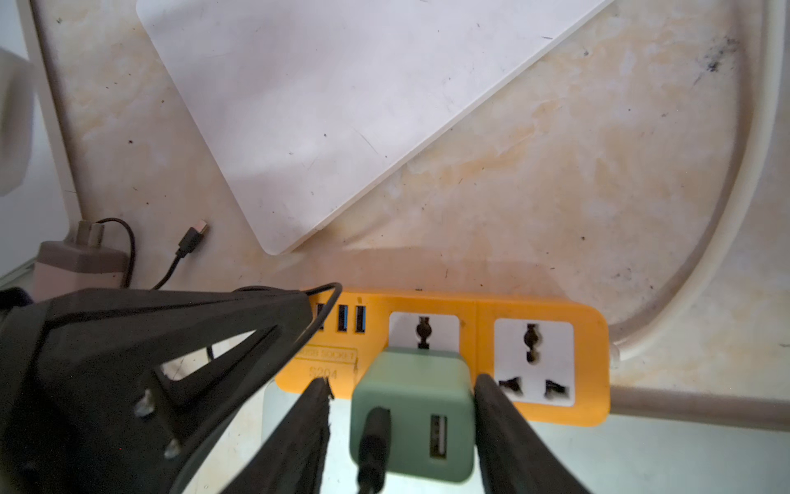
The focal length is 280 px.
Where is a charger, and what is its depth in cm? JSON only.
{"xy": [415, 383], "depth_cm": 9.4}
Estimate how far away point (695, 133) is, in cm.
15.1
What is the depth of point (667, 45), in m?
0.157
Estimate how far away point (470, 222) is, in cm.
16.5
